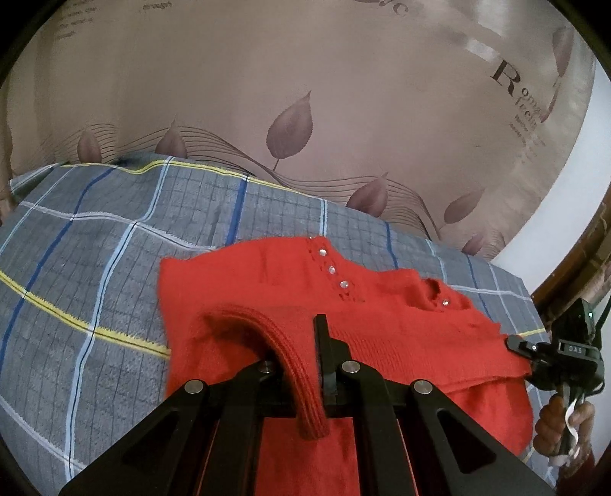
Distance between the beige curtain at pixel (306, 95) and the small red knit sweater at pixel (290, 290) please
Report lengths in millimeters.
214

Camera distance of the beige curtain at pixel (306, 95)? Report lengths in millimeters.
221

How far away from the viewer does pixel (311, 168) sit? Report lengths in millimeters.
295

Compute the depth of pixel (140, 135) in camera coordinates. Report lengths in millimeters.
221

Work out how far the small red knit sweater at pixel (290, 290) is from the camera's viewpoint. Report lengths in millimeters.
195

depth from camera for pixel (440, 223)
Report lengths in millimeters.
345

